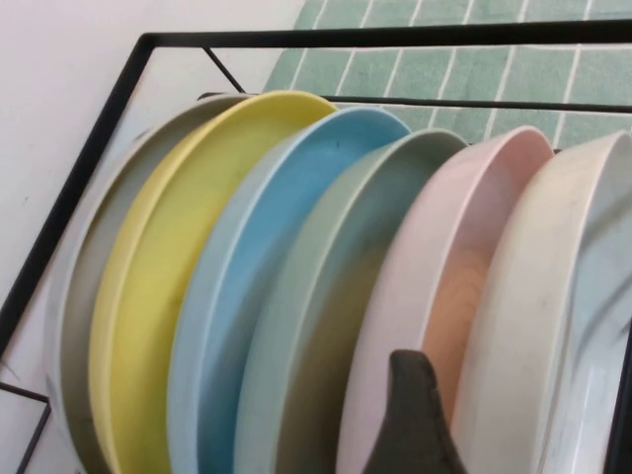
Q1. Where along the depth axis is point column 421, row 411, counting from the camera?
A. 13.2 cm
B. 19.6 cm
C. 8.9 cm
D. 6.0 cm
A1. C

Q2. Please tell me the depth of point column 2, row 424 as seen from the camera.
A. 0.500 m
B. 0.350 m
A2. B

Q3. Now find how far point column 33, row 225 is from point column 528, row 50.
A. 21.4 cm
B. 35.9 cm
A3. B

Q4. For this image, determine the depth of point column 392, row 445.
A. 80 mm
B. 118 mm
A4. A

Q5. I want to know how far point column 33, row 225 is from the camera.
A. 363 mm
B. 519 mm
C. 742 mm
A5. A

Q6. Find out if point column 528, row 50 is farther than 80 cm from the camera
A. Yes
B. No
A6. B

